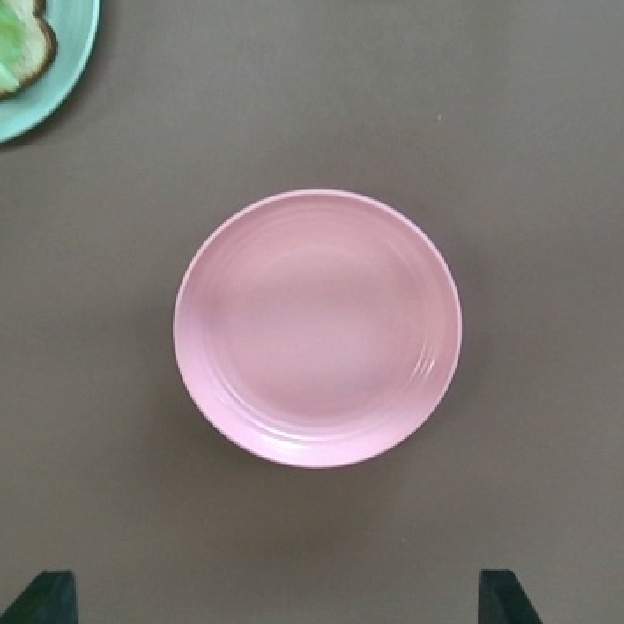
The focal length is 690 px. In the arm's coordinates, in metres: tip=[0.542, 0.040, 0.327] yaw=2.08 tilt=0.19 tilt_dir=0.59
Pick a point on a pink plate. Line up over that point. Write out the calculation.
Pink plate: pixel (319, 321)
Where the gripper would land: (300, 287)
Offset right in the image ≈ 0.013 m
Offset up in the image ≈ -0.026 m
Image right, in the arm's axes = (cos(yaw), sin(yaw)) = (cos(2.08), sin(2.08)) = (-0.487, 0.873)
Image up, in the arm's axes = (-sin(yaw), cos(yaw)) = (-0.873, -0.487)
Move = offset right × image right + offset up × image up = 0.013 × (-0.487, 0.873) + (-0.026) × (-0.873, -0.487) = (0.016, 0.024) m
Target = tip + move = (0.542, 0.040) + (0.016, 0.024) = (0.558, 0.064) m
Distance to move = √(0.016² + 0.024²) = 0.029 m
Lined up before moving (within 0.02 m)? 0.029 ≥ 0.02, so no
